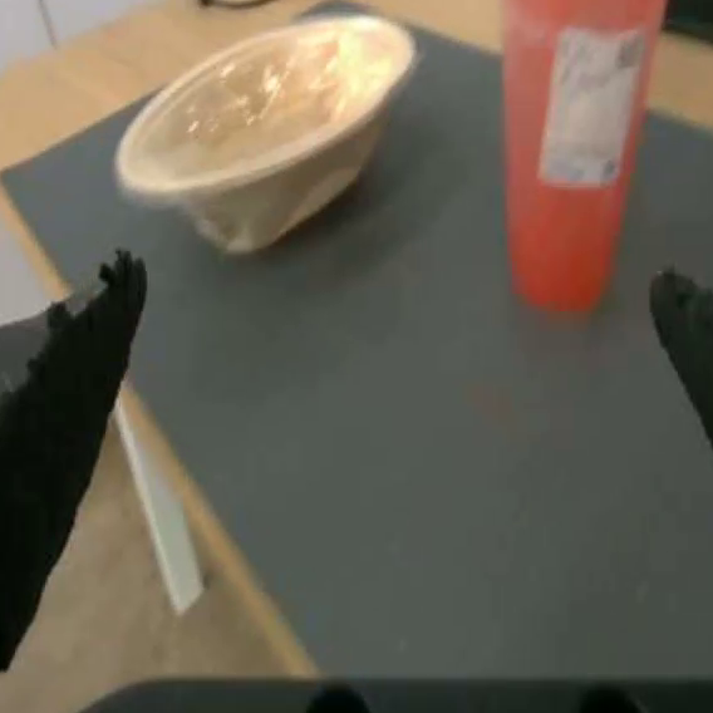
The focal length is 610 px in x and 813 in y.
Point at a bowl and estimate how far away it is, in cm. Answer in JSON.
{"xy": [269, 128], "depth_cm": 46.7}
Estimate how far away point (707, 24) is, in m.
0.526
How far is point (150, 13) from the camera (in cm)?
78.1
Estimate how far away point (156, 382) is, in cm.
36.6
